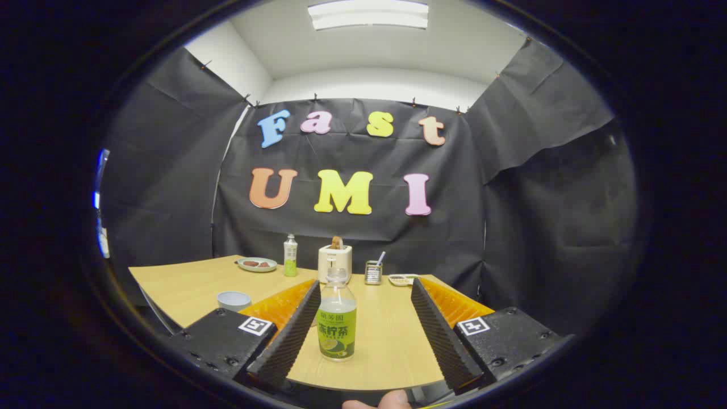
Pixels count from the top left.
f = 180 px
1. How far into the scene is the toaster at (334, 262), counting from the camera in meters? Number only.
0.691
2. Measure the bottle at (337, 318) to point (509, 228), straight line. In meters, please. Number only.
0.946
3. The toaster at (334, 262) is how far from the cup at (234, 300) in meters? Number only.
0.475
